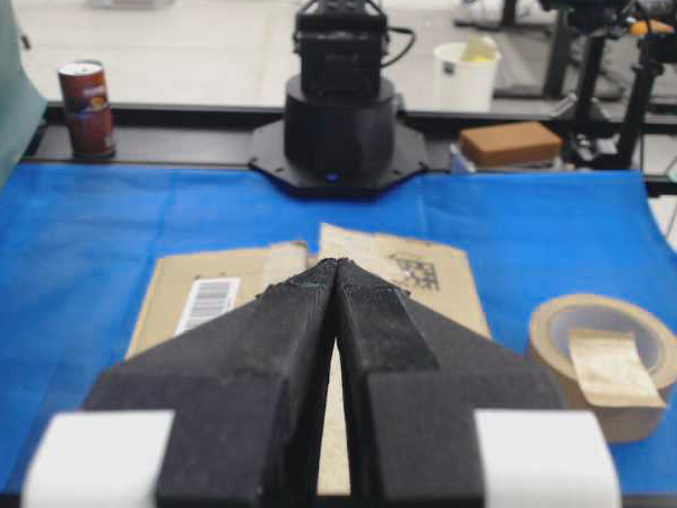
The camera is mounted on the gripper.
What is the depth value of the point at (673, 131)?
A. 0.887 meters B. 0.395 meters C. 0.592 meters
A. 0.887 meters
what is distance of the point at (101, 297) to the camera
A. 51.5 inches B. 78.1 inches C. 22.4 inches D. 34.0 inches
C. 22.4 inches
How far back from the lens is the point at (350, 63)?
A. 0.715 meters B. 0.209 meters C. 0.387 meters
A. 0.715 meters
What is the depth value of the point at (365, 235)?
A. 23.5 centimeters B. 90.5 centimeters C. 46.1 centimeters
C. 46.1 centimeters
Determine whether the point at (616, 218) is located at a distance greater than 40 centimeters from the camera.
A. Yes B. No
A. Yes
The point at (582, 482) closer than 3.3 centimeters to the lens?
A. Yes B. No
B. No
